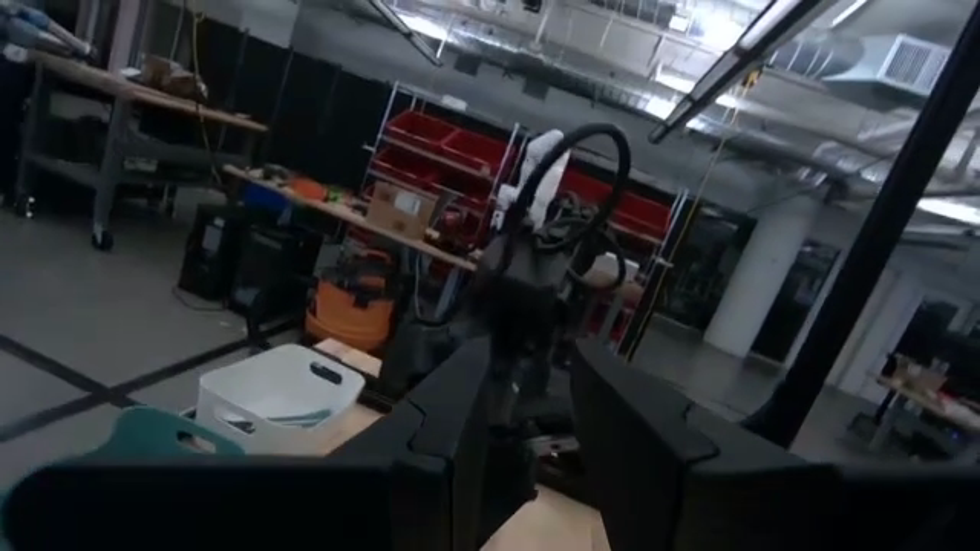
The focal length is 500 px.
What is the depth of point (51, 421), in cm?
165.7
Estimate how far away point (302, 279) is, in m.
2.991
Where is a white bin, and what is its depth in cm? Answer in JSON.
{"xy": [277, 398], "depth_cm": 73.3}
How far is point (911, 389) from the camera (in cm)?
461.5
